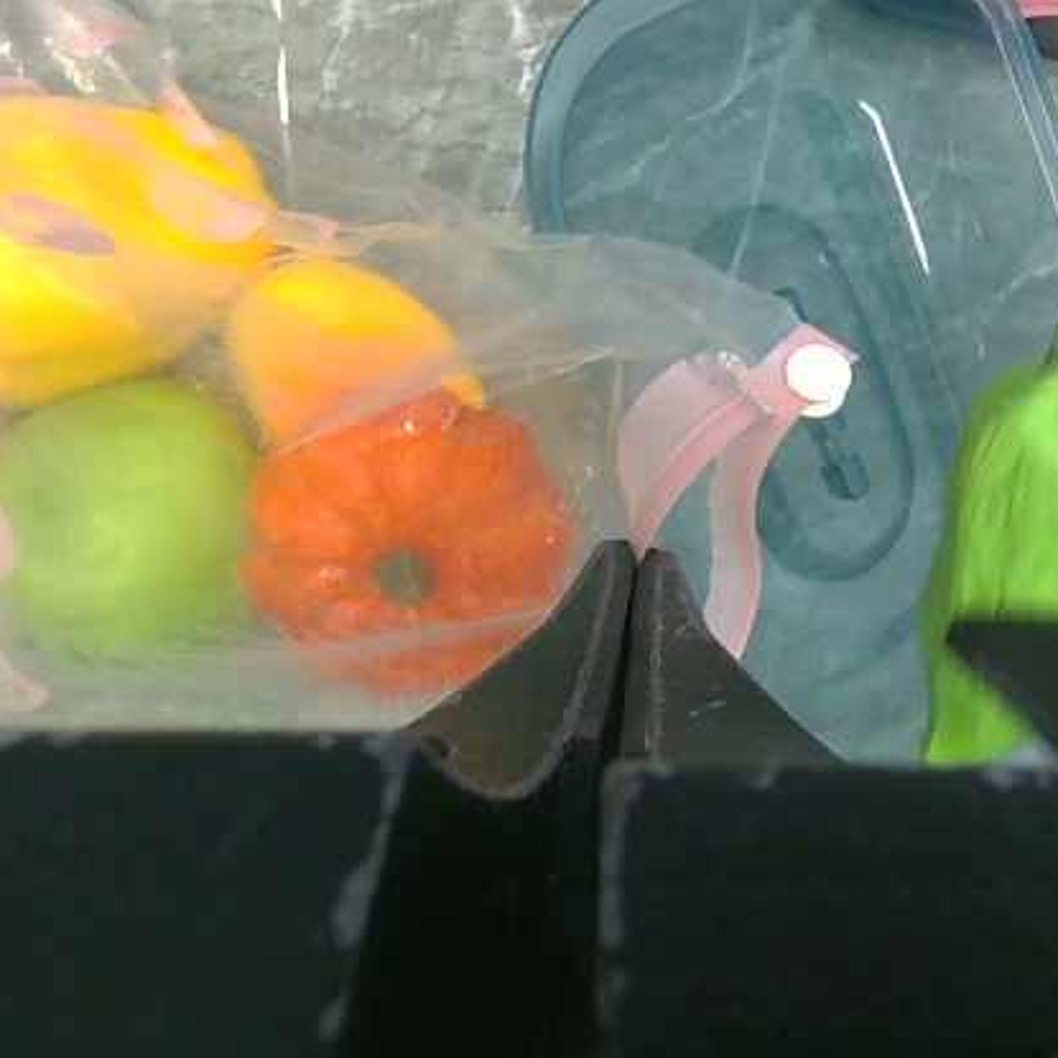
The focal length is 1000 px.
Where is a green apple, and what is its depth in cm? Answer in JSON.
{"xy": [121, 483], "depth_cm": 24.9}
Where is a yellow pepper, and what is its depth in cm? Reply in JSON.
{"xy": [65, 317], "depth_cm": 25.8}
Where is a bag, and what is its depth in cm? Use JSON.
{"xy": [253, 439], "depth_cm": 26.5}
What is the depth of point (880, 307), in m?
0.49
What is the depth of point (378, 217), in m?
0.36
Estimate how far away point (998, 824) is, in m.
0.03
